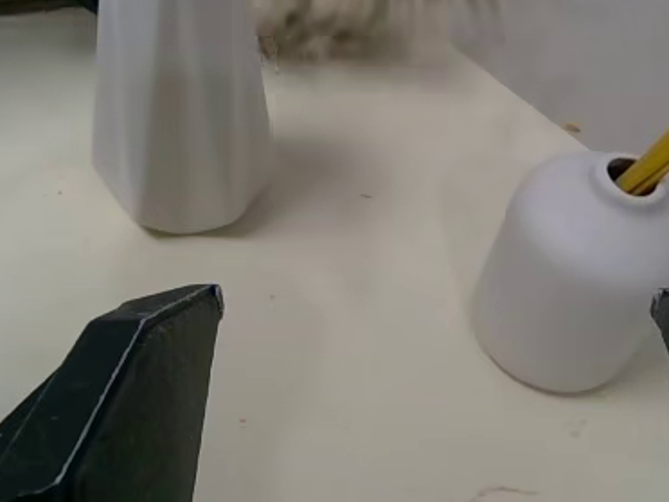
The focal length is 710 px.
Is it pixel [443, 215] or pixel [310, 312] that's farther from the camera?
Answer:
Pixel [443, 215]
How far is pixel [173, 38] from me, looking through this camera?
Answer:
25.0 cm
Say whether pixel [490, 78] is located less than 88 cm from the camera that shot this.
Answer:
Yes
Measured from the camera, is pixel [374, 85] farther than pixel [295, 240]?
Answer:
Yes
